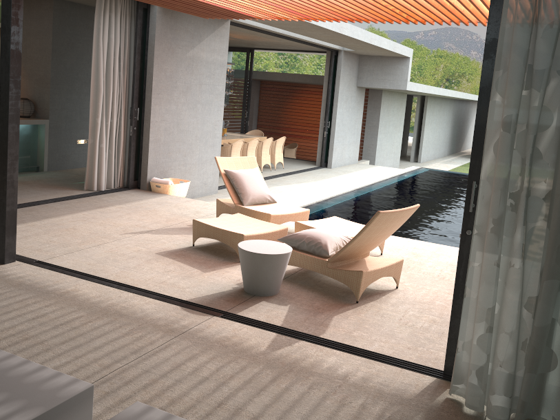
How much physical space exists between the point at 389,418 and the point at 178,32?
773cm

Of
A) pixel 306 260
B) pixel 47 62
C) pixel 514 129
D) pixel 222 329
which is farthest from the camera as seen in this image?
pixel 47 62

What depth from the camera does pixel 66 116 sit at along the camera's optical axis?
10660 mm

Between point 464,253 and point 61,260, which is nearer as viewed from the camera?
point 464,253

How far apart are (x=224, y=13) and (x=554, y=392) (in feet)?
22.6

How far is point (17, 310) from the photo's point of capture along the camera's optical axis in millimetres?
4398

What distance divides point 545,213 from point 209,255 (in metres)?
3.68

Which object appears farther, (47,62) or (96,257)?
(47,62)

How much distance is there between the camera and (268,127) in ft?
74.4

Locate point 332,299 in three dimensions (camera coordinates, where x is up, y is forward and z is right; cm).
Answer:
(-77, 532, 45)

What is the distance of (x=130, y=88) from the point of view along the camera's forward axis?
9.37m

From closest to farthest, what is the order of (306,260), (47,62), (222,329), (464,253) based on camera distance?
(464,253) → (222,329) → (306,260) → (47,62)

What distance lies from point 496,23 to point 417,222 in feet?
23.7

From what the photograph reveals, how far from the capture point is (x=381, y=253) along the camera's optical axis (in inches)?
273

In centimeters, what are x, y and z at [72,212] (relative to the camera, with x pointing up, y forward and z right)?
(-3, 768, -263)

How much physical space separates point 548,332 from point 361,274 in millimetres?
1950

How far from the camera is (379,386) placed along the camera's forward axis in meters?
3.77

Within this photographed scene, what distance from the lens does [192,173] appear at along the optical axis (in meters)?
10.7

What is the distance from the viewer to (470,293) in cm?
360

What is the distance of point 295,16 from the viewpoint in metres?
8.34

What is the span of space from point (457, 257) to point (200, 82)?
5516 mm

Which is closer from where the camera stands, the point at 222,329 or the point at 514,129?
the point at 514,129

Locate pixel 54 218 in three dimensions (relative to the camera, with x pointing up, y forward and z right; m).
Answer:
(-0.10, 7.27, -2.71)
